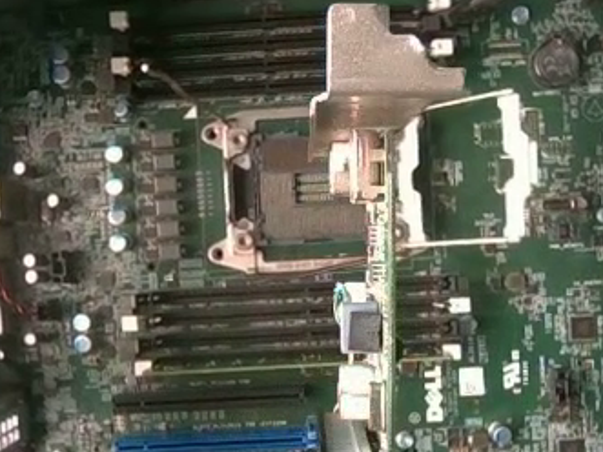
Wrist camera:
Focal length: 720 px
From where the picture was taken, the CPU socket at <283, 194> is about 0.33 m away.
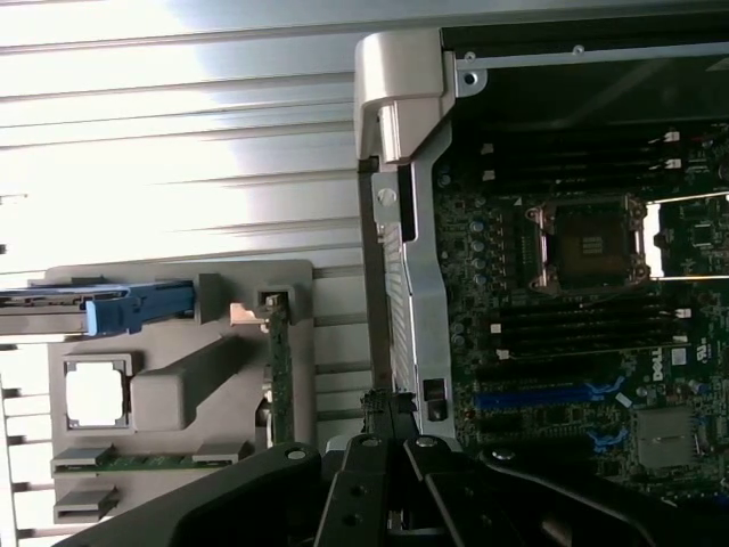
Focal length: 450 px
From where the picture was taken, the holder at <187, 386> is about 0.23 m away.
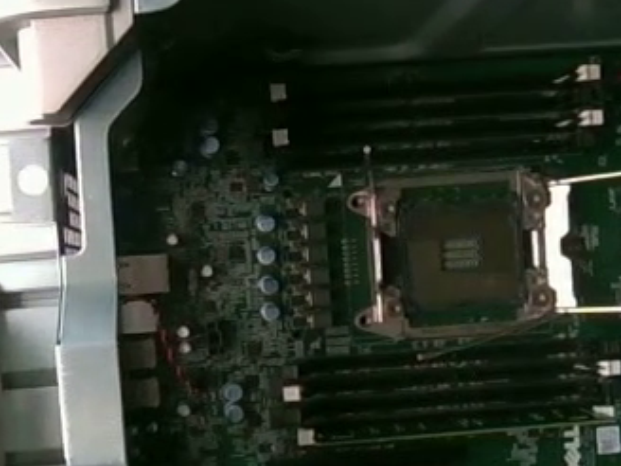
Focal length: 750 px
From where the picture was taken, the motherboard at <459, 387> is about 0.36 m away.
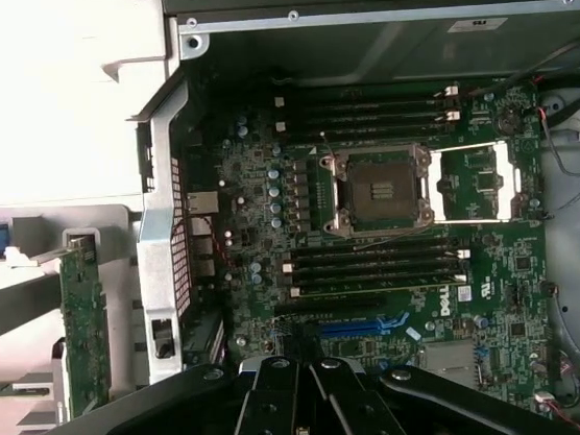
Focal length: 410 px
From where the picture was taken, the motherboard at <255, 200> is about 0.35 m away.
